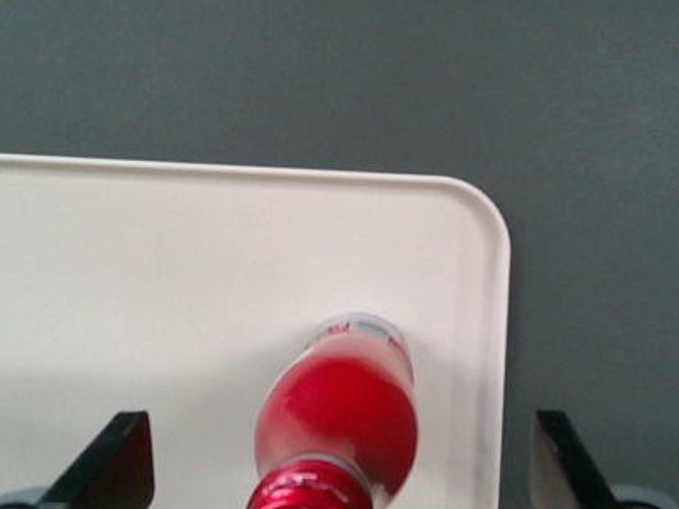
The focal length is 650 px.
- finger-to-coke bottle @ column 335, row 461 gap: 1 cm.
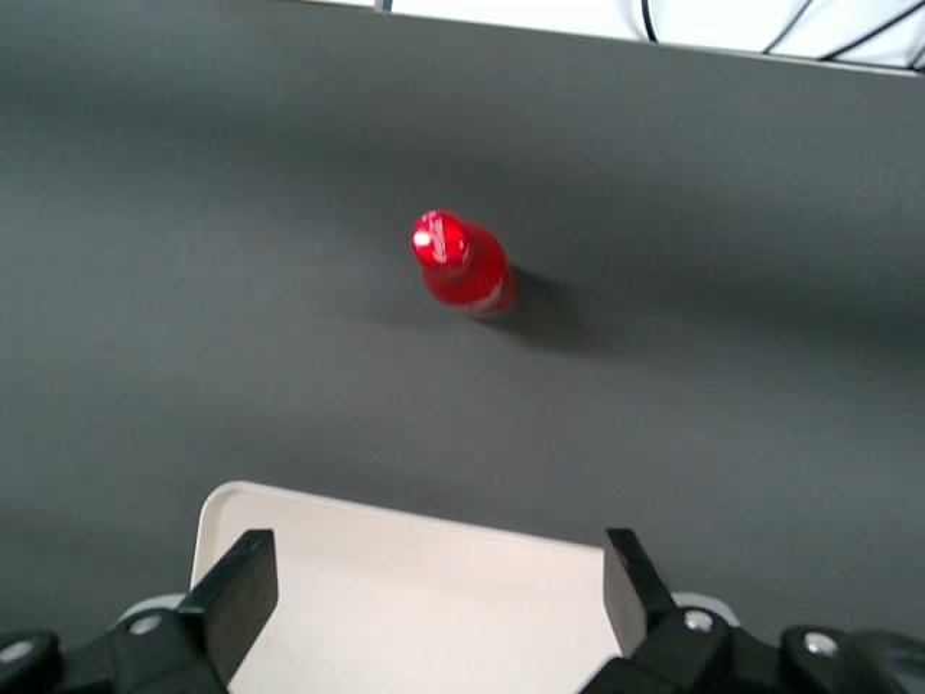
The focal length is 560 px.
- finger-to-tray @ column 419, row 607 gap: 33 cm.
